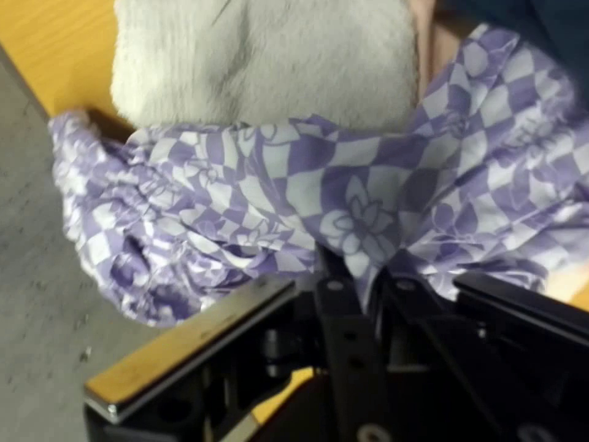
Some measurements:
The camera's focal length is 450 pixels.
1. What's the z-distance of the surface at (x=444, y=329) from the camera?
~10.6 cm
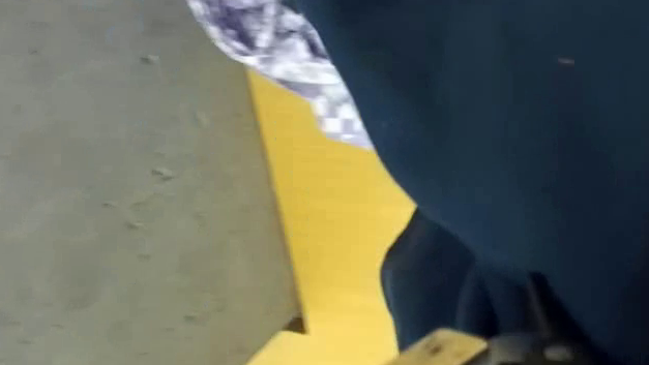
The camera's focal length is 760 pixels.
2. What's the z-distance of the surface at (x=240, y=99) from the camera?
~76.0 cm
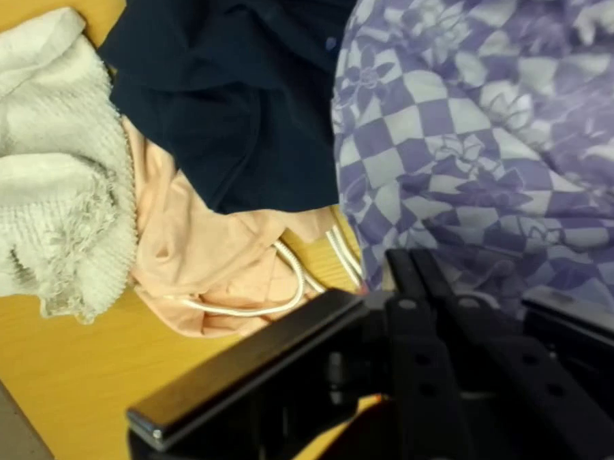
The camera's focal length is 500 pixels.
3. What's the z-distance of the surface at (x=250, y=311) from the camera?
~42.6 cm
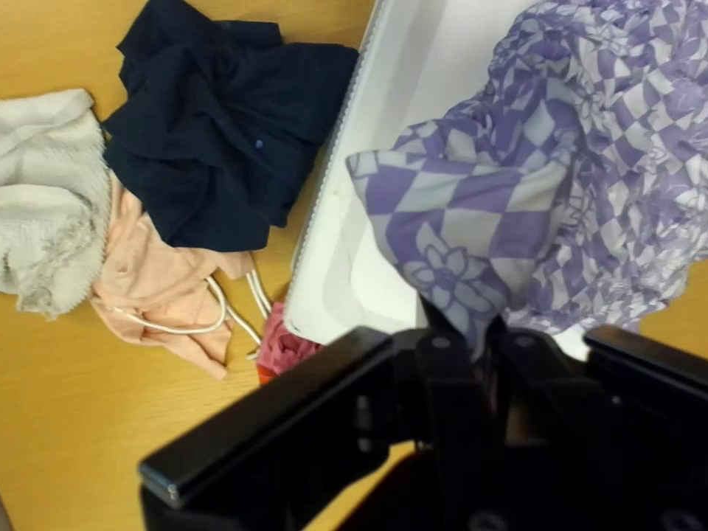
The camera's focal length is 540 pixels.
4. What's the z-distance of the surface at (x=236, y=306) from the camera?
~61.4 cm
